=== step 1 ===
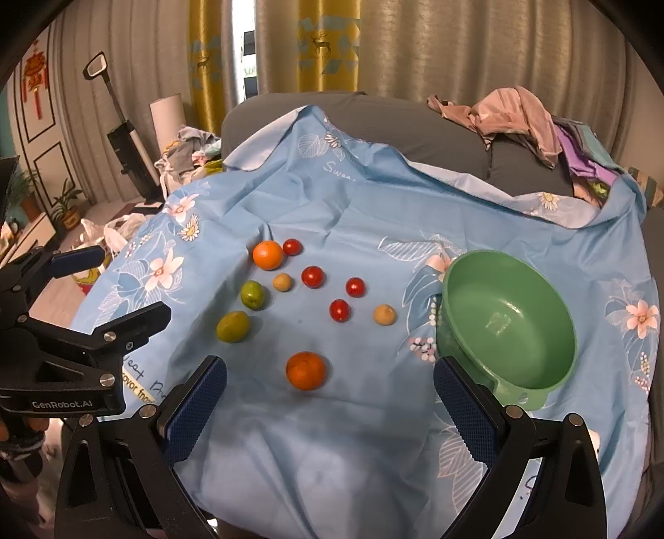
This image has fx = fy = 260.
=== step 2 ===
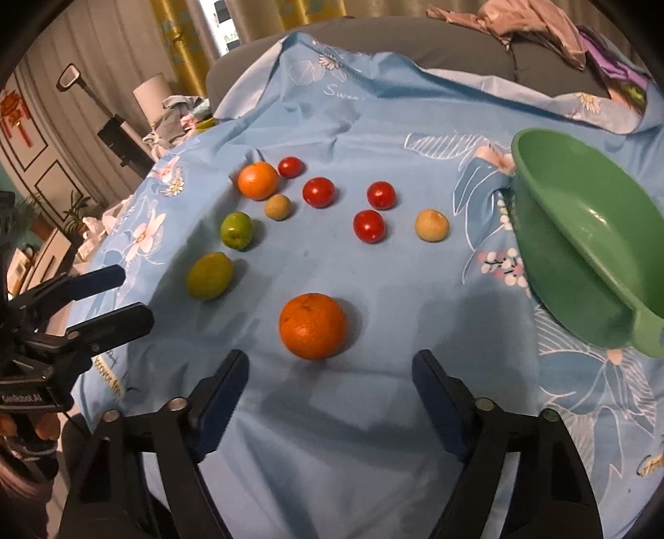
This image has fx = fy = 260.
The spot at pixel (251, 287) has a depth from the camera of 21 centimeters.
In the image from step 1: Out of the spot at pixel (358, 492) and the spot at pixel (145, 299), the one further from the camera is the spot at pixel (145, 299).
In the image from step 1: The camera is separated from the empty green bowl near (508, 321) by 31 centimeters.
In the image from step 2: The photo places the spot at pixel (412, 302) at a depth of 17 centimeters.
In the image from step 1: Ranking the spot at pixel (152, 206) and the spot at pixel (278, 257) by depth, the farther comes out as the spot at pixel (152, 206).
